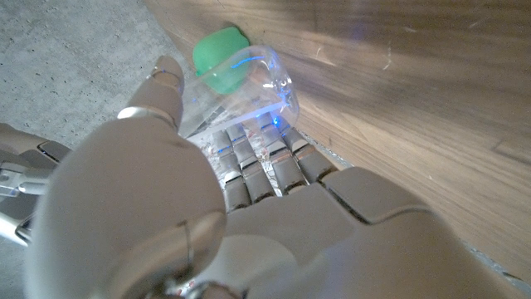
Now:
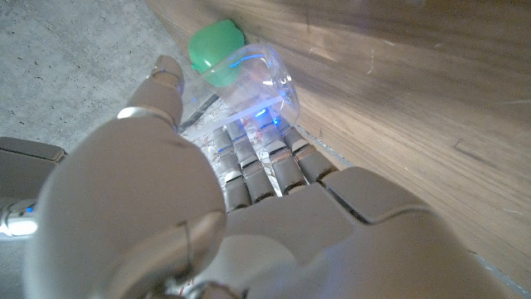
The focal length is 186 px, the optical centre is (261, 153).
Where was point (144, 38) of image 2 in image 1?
[155, 54]
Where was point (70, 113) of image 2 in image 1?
[82, 126]
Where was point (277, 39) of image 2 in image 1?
[283, 42]
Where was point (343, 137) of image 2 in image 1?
[355, 144]
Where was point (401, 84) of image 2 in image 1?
[424, 78]
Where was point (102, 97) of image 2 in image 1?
[112, 110]
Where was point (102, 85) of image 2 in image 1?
[113, 99]
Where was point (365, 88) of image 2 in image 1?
[381, 86]
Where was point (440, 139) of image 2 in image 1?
[475, 140]
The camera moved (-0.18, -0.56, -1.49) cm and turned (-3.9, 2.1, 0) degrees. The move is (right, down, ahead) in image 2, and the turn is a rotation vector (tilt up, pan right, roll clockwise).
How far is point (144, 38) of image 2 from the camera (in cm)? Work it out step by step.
In image 1: (155, 54)
Lens distortion: small, but non-square pixels can throw off triangulation
Estimated depth ≈ 70.2 cm
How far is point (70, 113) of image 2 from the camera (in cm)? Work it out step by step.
In image 1: (82, 126)
Lens distortion: small
Corrected for the turn = (82, 126) rotated by (3.9, -2.1, 0) degrees = (66, 112)
Disparity in x = 66 - 70 = -4 px, too small to triangulate
Estimated depth ≈ 68.2 cm
